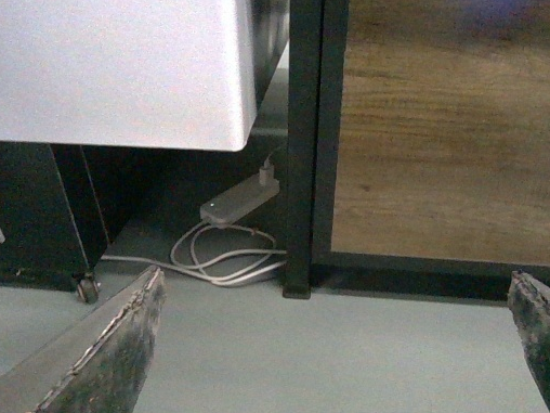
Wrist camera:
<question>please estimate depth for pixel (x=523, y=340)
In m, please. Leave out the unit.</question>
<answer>0.093</answer>
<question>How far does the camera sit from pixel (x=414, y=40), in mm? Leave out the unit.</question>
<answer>521</answer>
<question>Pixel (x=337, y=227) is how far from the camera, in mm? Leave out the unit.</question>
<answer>694</answer>
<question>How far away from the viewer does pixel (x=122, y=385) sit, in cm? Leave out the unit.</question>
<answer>8.4</answer>
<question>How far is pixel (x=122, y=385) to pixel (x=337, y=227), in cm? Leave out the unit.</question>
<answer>62.4</answer>
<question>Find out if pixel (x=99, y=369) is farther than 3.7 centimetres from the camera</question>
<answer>Yes.</answer>
